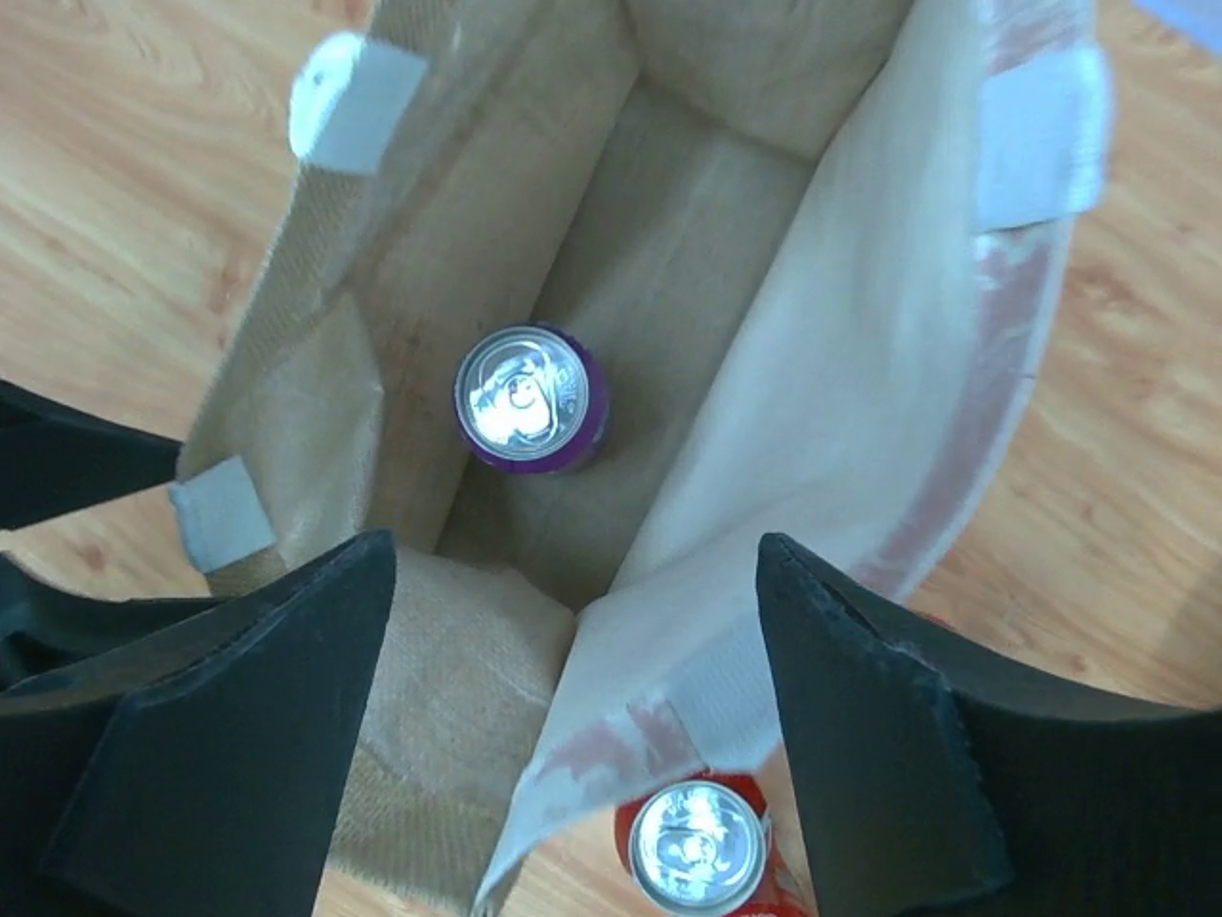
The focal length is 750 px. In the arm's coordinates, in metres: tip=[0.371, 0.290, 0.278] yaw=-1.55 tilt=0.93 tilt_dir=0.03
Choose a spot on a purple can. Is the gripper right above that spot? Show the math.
Purple can: pixel (531, 402)
Going straight down, the gripper lands at: (600, 520)
Error right in the picture ≈ -0.025 m
Error up in the picture ≈ 0.051 m
Picture right, in the arm's axes = (cos(yaw), sin(yaw)) = (cos(-1.55), sin(-1.55)) = (0.021, -1.000)
Picture up, in the arm's axes = (-sin(yaw), cos(yaw)) = (1.000, 0.021)
Move = error right × picture right + error up × picture up = -0.025 × (0.021, -1.000) + 0.051 × (1.000, 0.021) = (0.050, 0.026) m
Goal = tip + move = (0.371, 0.290) + (0.050, 0.026) = (0.421, 0.316) m
Length of the move = √(0.050² + 0.026²) = 0.056 m
Lined up (within 0.02 m)? 0.056 ≥ 0.02, so no
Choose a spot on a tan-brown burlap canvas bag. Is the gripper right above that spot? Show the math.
Tan-brown burlap canvas bag: pixel (795, 211)
Going straight down, the gripper lands at: (600, 520)
Error right in the picture ≈ 0.109 m
Error up in the picture ≈ 0.172 m
Picture right, in the arm's axes = (cos(yaw), sin(yaw)) = (cos(-1.55), sin(-1.55)) = (0.021, -1.000)
Picture up, in the arm's axes = (-sin(yaw), cos(yaw)) = (1.000, 0.021)
Move = error right × picture right + error up × picture up = 0.109 × (0.021, -1.000) + 0.172 × (1.000, 0.021) = (0.174, -0.105) m
Goal = tip + move = (0.371, 0.290) + (0.174, -0.105) = (0.545, 0.185) m
Length of the move = √(0.174² + (-0.105)²) = 0.203 m
Lined up (within 0.02 m)? 0.203 ≥ 0.02, so no
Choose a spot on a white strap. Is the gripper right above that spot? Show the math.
White strap: pixel (1045, 109)
Going straight down, the gripper lands at: (600, 520)
Error right in the picture ≈ 0.112 m
Error up in the picture ≈ 0.105 m
Picture right, in the arm's axes = (cos(yaw), sin(yaw)) = (cos(-1.55), sin(-1.55)) = (0.021, -1.000)
Picture up, in the arm's axes = (-sin(yaw), cos(yaw)) = (1.000, 0.021)
Move = error right × picture right + error up × picture up = 0.112 × (0.021, -1.000) + 0.105 × (1.000, 0.021) = (0.107, -0.110) m
Goal = tip + move = (0.371, 0.290) + (0.107, -0.110) = (0.478, 0.180) m
Length of the move = √(0.107² + (-0.110)²) = 0.153 m
Lined up (within 0.02 m)? 0.153 ≥ 0.02, so no
